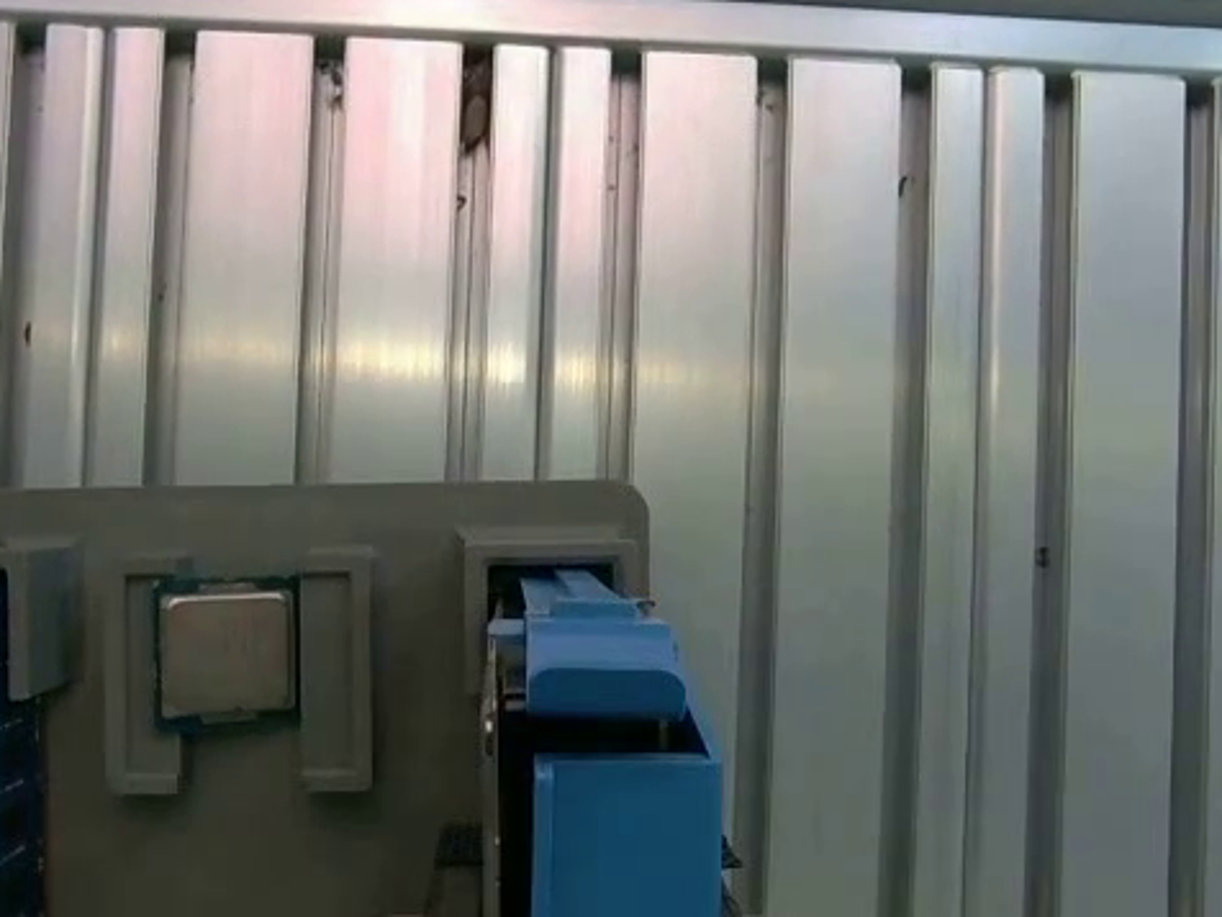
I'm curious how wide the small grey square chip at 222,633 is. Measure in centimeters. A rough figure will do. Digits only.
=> 3
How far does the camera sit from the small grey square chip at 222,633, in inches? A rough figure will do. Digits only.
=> 10
